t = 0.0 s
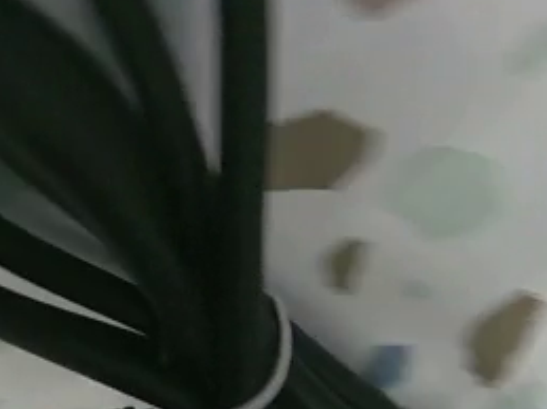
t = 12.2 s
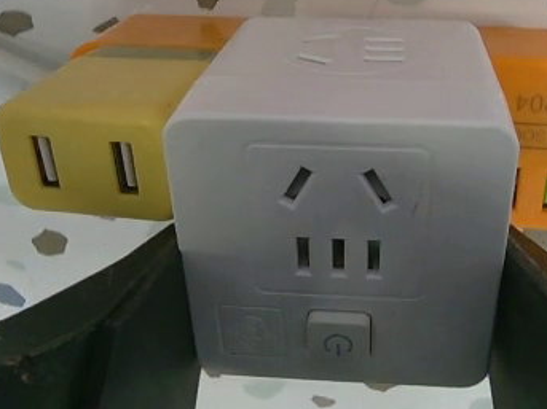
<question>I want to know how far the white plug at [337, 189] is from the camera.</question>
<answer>104 millimetres</answer>
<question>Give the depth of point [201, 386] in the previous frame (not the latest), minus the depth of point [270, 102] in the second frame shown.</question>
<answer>28 millimetres</answer>
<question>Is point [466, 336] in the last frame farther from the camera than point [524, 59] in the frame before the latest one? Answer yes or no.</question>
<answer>no</answer>
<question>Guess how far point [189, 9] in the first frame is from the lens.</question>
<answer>126 millimetres</answer>
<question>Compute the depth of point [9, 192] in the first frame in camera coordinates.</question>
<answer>133 millimetres</answer>
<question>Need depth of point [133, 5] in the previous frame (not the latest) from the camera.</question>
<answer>115 millimetres</answer>
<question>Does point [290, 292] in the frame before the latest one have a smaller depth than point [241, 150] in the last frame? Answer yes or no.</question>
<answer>no</answer>
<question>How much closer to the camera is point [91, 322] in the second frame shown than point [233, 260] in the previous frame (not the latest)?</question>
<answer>39 millimetres</answer>
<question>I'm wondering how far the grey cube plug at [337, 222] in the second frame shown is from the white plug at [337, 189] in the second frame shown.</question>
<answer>6 millimetres</answer>
